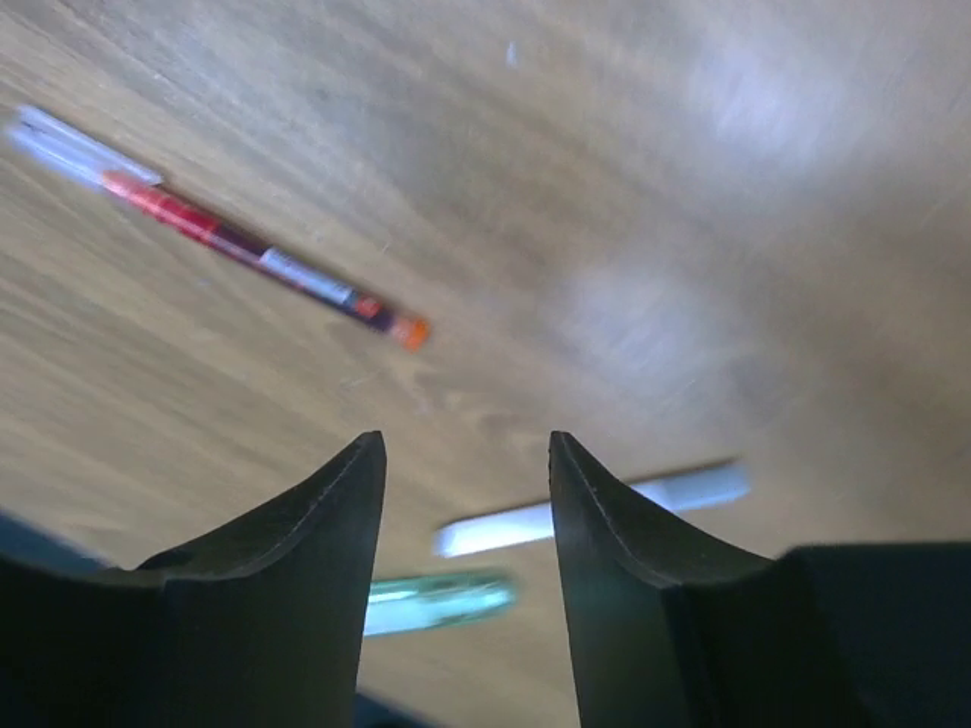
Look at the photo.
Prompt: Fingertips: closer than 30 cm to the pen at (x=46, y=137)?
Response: yes

